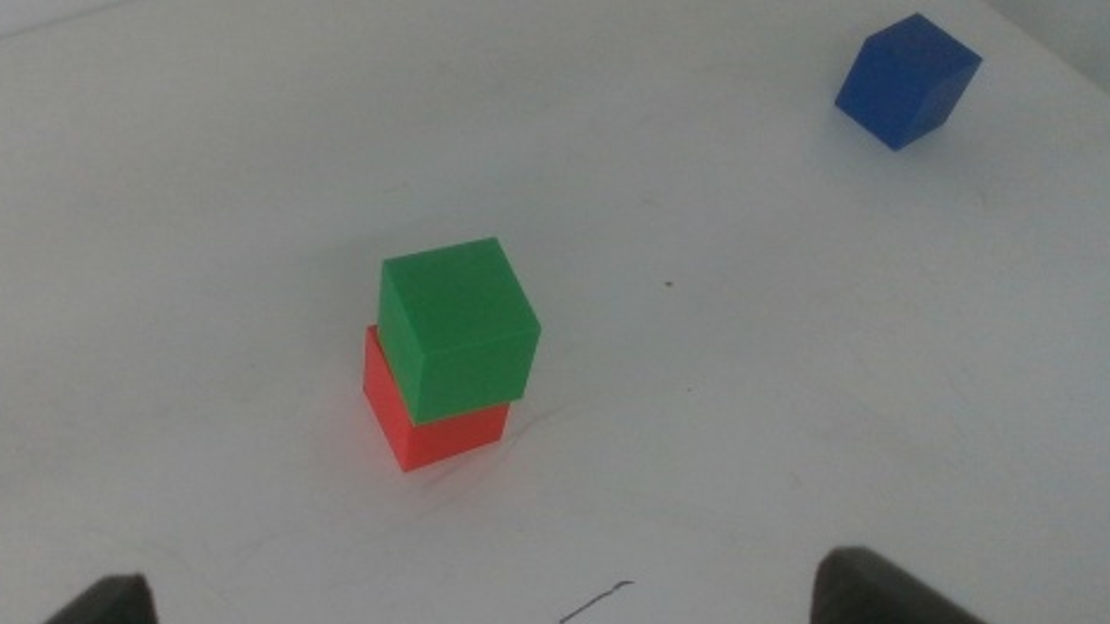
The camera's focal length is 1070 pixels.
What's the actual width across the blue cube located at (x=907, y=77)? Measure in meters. I'd estimate 0.066 m.
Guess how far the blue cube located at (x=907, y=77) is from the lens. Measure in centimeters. Somewhere near 63.1 cm.
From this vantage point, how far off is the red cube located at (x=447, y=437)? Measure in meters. Roughly 0.487 m.
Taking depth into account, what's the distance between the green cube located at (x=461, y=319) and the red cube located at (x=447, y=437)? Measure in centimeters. Roughly 8.1 cm.
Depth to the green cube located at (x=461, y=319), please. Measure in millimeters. 425 mm, roughly.
